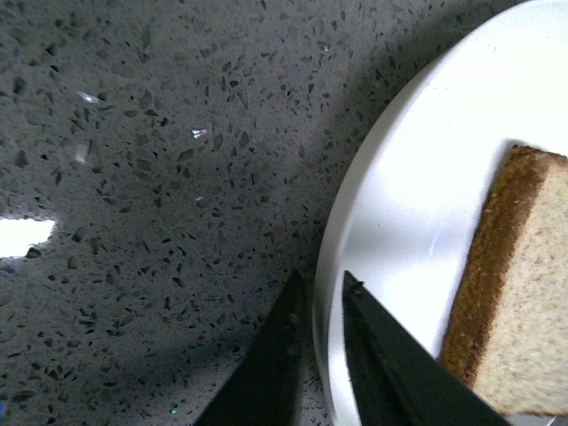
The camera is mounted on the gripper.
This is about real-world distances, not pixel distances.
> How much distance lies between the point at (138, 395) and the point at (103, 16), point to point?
0.090 meters
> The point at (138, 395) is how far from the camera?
0.092 meters
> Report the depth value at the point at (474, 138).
0.120 meters
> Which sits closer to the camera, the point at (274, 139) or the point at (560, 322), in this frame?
the point at (274, 139)
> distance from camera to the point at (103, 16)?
0.073 meters
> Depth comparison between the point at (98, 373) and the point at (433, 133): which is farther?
the point at (433, 133)
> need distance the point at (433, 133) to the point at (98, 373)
0.116 meters
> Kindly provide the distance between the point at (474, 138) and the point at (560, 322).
0.086 meters
